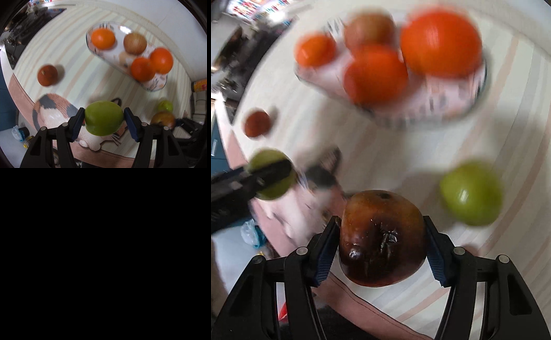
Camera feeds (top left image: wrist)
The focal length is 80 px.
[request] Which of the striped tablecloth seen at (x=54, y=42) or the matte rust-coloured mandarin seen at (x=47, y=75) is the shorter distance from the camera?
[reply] the matte rust-coloured mandarin
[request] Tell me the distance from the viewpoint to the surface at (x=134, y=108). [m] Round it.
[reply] about 0.20 meters
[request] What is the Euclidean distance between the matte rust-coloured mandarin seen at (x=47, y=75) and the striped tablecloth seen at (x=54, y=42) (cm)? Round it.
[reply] about 14 centimeters
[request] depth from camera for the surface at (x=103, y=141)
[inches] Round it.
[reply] about 7 inches
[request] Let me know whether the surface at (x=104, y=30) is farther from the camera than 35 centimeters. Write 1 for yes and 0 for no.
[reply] 0
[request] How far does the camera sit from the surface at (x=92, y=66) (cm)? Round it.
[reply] about 20 centimeters
